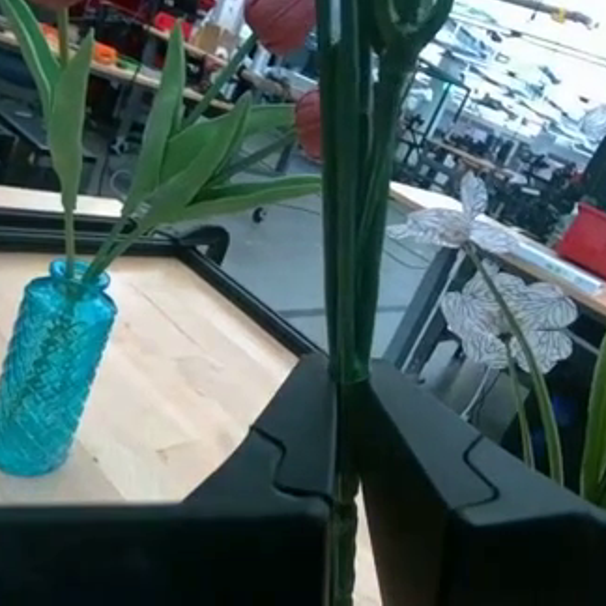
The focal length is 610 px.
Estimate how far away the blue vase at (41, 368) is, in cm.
35.2
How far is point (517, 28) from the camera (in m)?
3.992
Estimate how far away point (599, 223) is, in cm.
222.1
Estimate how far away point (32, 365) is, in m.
0.352
